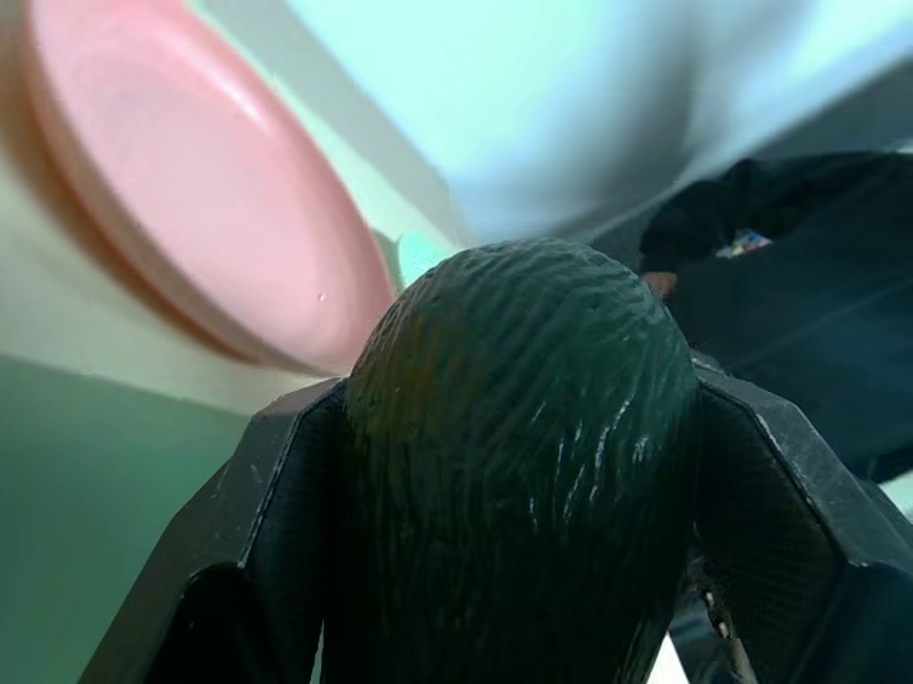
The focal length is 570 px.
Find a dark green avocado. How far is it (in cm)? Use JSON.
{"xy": [518, 473], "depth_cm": 6.5}
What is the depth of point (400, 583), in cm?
6.7
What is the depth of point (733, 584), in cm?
7.3
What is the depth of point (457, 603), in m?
0.07
